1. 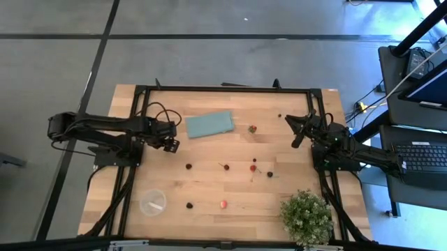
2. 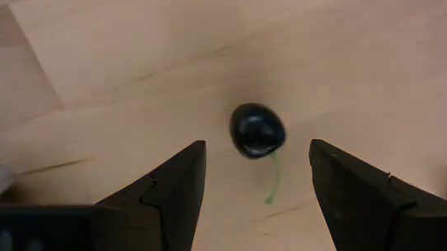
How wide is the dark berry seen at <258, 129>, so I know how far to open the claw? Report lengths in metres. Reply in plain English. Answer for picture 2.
About 0.023 m across.

